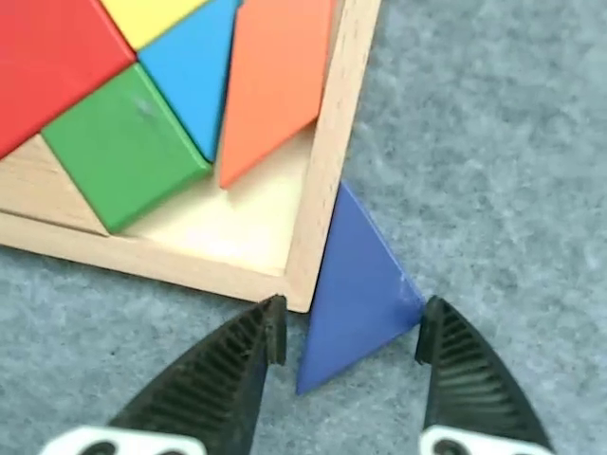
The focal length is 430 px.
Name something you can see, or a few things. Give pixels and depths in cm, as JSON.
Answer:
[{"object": "dark blue triangle", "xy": [356, 285], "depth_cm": 12.3}]

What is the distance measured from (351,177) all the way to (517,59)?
2.27 inches

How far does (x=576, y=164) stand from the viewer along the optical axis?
12.5 centimetres

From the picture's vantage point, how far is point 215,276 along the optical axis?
126 millimetres

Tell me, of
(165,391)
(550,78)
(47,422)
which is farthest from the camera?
(47,422)

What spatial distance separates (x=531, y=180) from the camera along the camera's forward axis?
12.7cm

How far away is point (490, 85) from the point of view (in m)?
0.124

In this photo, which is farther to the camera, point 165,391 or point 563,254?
point 563,254

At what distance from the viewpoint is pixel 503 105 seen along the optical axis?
12.4 cm

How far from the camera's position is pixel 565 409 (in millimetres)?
135

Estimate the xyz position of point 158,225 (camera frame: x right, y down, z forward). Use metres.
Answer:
(-0.048, -0.001, 0.131)

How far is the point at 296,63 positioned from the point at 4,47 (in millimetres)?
83

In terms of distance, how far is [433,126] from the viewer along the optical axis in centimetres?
12.6

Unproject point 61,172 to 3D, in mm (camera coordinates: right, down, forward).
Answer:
(-74, -16, 125)

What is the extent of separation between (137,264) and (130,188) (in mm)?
23

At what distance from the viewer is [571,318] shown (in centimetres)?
13.1

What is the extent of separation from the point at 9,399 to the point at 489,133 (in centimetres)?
17.8
